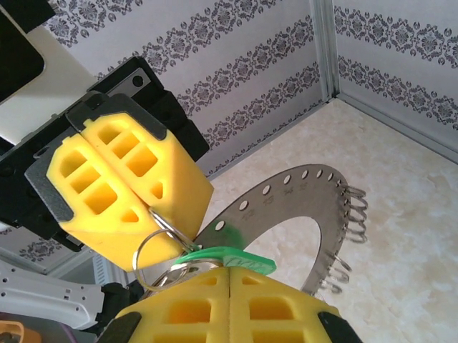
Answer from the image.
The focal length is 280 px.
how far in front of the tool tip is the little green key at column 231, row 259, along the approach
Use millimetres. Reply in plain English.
Looking down the gripper's axis, the fingertips are behind the little green key at column 231, row 259 by 5 millimetres.
